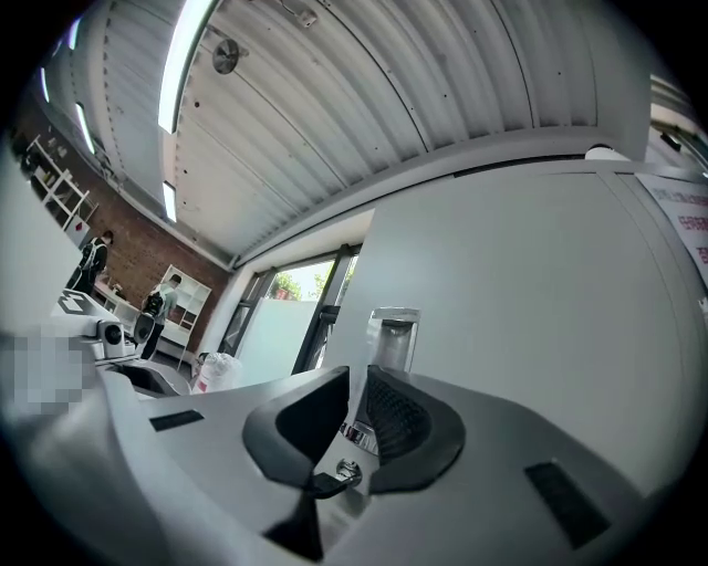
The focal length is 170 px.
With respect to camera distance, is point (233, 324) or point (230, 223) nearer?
point (230, 223)

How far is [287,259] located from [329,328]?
1485 millimetres

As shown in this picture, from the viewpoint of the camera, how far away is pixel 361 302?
6.66 inches

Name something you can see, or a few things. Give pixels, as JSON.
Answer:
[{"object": "shiny handle", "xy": [389, 331]}]

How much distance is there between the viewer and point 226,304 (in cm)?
282.3

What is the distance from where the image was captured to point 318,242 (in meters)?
1.706

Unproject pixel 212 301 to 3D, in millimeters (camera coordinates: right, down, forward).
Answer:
(-3331, 367, 3259)

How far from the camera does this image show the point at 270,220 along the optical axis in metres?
2.059

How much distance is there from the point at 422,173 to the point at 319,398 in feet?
3.882

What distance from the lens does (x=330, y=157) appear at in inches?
44.30

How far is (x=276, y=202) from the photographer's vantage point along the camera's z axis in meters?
1.725

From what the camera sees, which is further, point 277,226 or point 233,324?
point 233,324

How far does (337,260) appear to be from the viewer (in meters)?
1.516

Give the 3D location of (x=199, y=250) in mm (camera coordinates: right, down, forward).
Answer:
(-3473, -795, 2934)

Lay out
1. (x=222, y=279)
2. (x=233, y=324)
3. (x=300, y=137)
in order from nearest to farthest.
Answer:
(x=300, y=137) < (x=233, y=324) < (x=222, y=279)

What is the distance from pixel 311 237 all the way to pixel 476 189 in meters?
1.663

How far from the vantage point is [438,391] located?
0.228 feet

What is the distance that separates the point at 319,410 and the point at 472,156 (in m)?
1.192
